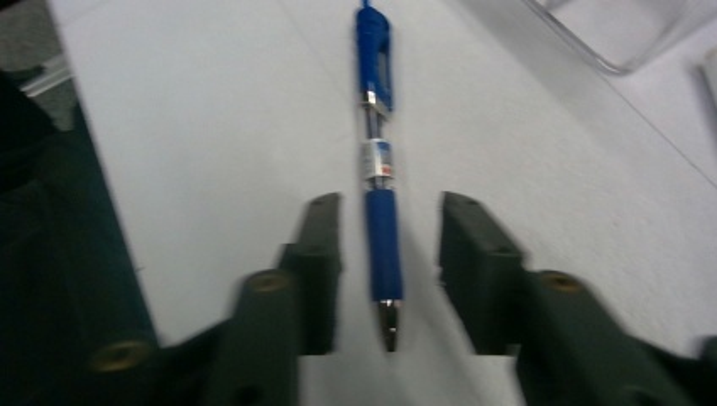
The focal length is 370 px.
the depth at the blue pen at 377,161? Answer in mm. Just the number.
141
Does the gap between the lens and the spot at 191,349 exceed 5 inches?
no
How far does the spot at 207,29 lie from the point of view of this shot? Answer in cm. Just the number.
18.0
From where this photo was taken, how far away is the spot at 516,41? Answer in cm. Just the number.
15.7
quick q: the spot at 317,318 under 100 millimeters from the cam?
yes
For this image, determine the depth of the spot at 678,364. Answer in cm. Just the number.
5.4
